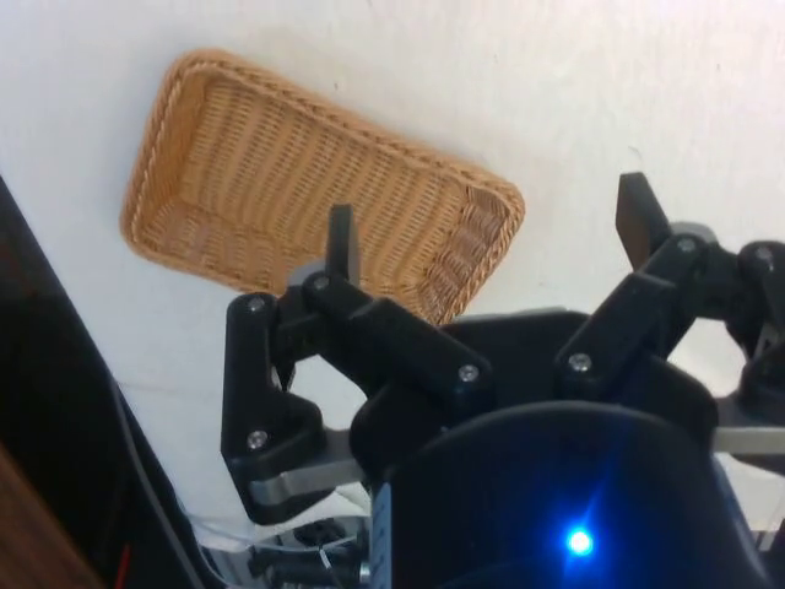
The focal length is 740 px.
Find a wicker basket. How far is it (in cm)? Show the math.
Position in the image: (247, 160)
Edges: (145, 137), (482, 282)
Apparent span = √((482 − 145)² + (282 − 137)²) = 367 px
True span ≈ 29.7 cm
Distance from the camera = focal length × true span / apparent span = 740 × 29.7 / 367 = 59.9 cm
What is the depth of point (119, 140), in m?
0.619
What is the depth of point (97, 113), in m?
0.602
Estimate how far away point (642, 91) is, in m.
0.605
